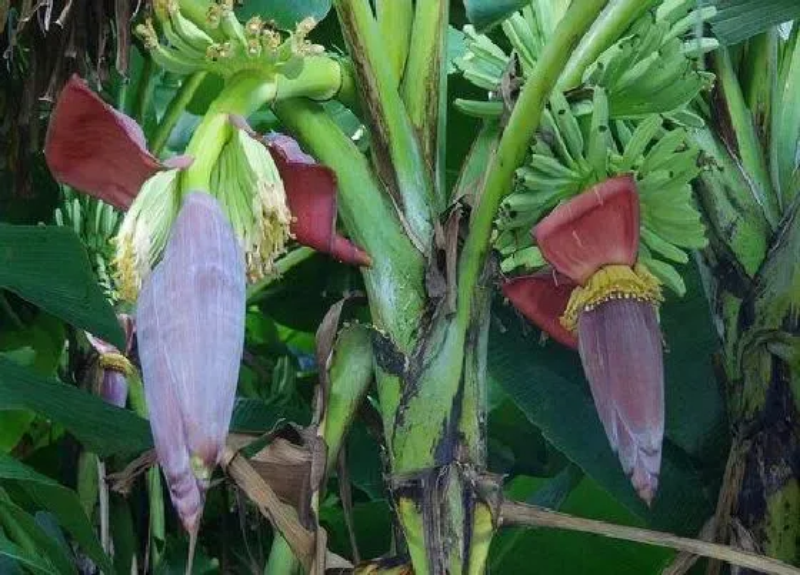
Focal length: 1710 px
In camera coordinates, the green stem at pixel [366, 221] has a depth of 1.8 m.
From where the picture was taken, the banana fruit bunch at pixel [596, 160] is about 1.8 m away.
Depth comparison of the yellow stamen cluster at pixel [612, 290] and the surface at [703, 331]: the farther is the surface at [703, 331].
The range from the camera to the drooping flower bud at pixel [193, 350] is 1.5 m.
